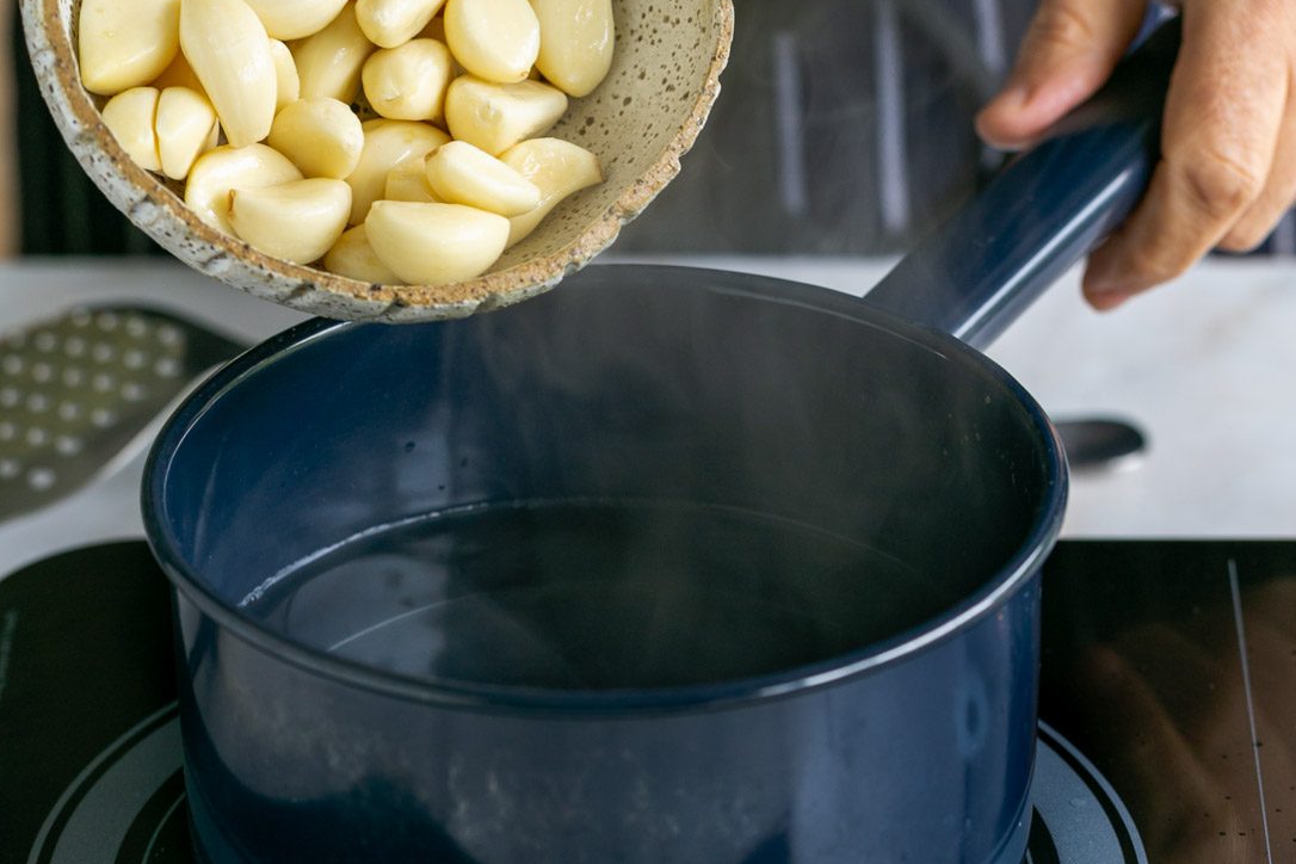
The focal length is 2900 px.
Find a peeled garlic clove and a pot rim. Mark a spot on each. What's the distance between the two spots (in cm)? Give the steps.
Peeled garlic clove: pixel (230, 61), depth: about 55.6 cm
Pot rim: pixel (621, 698), depth: about 46.0 cm
Offset in the image plane: about 13.6 cm
Depth offset = 55.6 - 46.0 = 9.6 cm
Total distance = sqrt(offset in the image plane^2 + depth offset^2) = sqrt(13.6^2 + 9.6^2) = 16.6 cm
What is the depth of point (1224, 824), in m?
0.574
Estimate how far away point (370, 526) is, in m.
0.624
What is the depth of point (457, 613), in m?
0.610
